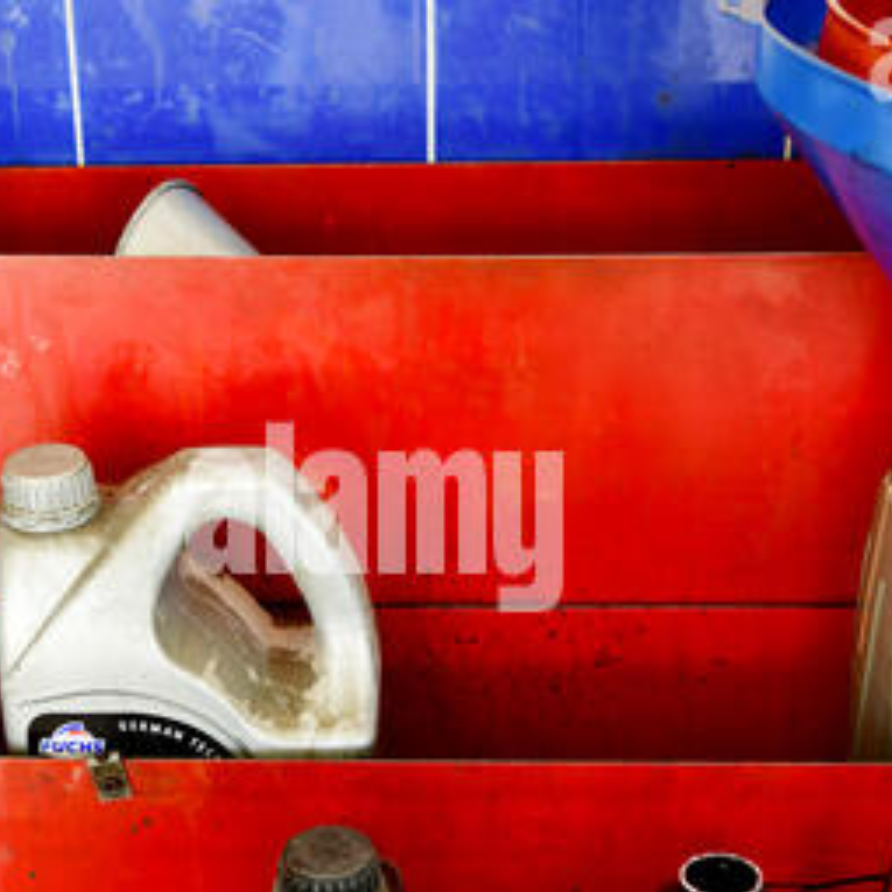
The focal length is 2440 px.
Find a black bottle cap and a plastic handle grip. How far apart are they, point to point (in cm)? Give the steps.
Black bottle cap: at (330, 872), depth: about 102.9 cm
Plastic handle grip: at (285, 529), depth: about 122.1 cm
Difference in the image plane: about 14.9 cm
Depth difference = 122.1 - 102.9 = 19.2 cm
Distance = sqrt(difference in the image plane^2 + depth difference^2) = sqrt(14.9^2 + 19.2^2) = 24.3 cm
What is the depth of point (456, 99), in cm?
146.8
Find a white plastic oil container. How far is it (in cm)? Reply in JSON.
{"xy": [176, 613], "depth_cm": 124.4}
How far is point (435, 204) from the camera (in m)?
1.474
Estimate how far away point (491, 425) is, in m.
1.322
